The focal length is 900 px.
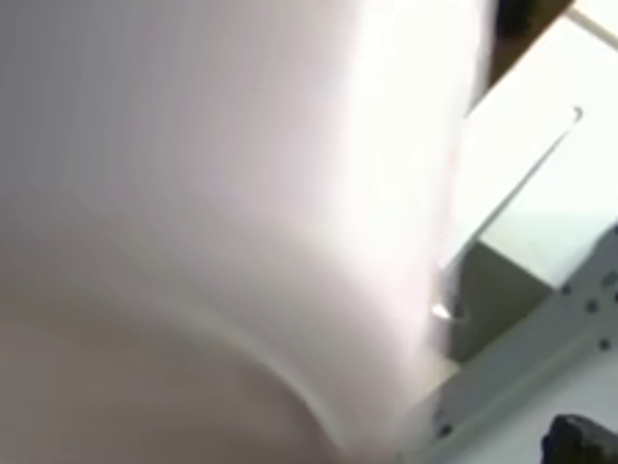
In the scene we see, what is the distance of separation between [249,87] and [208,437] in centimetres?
3.5

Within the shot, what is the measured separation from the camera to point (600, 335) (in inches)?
17.02

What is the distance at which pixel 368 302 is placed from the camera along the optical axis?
7.3 cm

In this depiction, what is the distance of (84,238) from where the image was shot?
65mm

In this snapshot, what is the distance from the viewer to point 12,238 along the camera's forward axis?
66 mm

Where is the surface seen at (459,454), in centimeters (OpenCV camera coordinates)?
(6.9, 10.6, 46.5)

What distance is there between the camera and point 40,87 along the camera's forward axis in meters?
0.069

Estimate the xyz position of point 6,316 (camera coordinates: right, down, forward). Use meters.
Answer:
(-0.024, 0.007, 0.070)

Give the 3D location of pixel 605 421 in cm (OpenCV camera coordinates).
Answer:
(13.1, 8.5, 45.3)

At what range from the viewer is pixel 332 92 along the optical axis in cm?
7.3

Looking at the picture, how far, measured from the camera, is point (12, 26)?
2.84 inches

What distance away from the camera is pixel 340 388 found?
7.6 centimetres

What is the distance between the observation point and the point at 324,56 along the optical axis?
7.4 centimetres
